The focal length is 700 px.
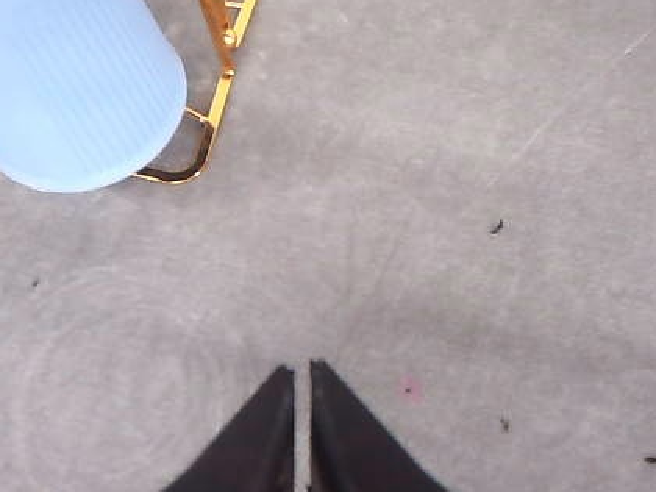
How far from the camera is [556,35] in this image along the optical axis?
332mm

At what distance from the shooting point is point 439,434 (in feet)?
0.887

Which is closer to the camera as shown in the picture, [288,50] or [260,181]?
[260,181]

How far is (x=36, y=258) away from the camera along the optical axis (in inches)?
11.63

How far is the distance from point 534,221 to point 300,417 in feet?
0.416

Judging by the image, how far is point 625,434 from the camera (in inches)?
10.65

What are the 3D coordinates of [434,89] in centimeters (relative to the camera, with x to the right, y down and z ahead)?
(4.9, -7.2, 32.3)

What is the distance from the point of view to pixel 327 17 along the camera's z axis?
337mm

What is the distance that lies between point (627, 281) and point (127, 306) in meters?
0.203

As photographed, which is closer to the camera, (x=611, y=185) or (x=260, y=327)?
(x=260, y=327)

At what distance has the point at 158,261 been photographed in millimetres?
295

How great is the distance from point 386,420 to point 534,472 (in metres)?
0.056

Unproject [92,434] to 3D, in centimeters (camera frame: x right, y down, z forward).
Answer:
(-9.0, 7.2, 27.1)

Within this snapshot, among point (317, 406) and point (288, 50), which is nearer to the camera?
point (317, 406)

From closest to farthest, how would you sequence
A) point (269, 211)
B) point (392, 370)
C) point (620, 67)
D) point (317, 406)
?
point (317, 406)
point (392, 370)
point (269, 211)
point (620, 67)

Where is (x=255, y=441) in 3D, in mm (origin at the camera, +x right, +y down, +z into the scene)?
(-9, 23, 83)

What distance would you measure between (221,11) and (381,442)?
0.800 feet

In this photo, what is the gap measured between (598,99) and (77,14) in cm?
22.7

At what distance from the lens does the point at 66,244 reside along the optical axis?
29.8 centimetres

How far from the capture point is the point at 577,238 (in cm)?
29.8

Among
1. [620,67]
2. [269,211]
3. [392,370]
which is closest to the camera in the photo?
[392,370]

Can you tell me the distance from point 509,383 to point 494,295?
0.114 ft

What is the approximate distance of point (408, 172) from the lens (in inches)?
12.15
